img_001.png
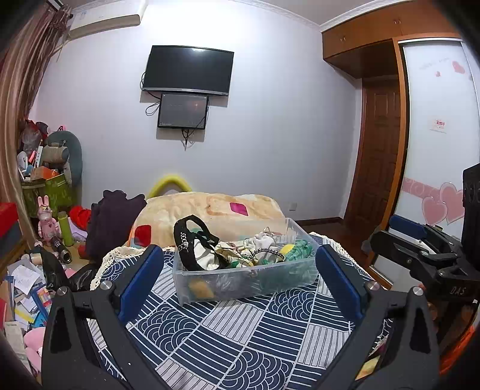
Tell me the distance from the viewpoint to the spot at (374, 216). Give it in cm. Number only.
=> 174.1
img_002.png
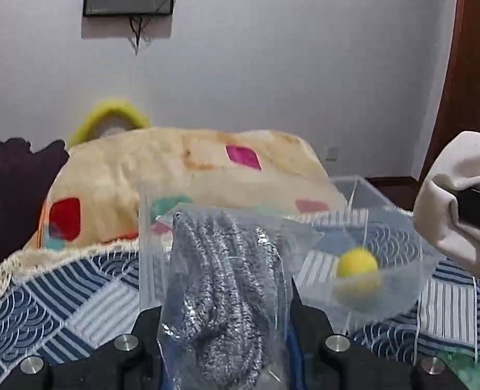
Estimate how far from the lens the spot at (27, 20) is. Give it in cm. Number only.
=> 104.7
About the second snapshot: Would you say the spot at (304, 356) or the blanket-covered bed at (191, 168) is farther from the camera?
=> blanket-covered bed at (191, 168)
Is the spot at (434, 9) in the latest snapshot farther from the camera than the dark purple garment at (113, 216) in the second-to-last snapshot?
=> yep
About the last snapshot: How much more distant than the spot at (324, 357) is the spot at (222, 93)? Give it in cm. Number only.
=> 147.8
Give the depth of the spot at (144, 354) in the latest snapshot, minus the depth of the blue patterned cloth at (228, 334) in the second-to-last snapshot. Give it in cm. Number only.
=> -13.4
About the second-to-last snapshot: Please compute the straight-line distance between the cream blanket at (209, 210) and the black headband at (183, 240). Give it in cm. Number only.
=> 55.9
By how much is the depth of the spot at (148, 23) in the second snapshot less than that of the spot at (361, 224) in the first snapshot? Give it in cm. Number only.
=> 67.4
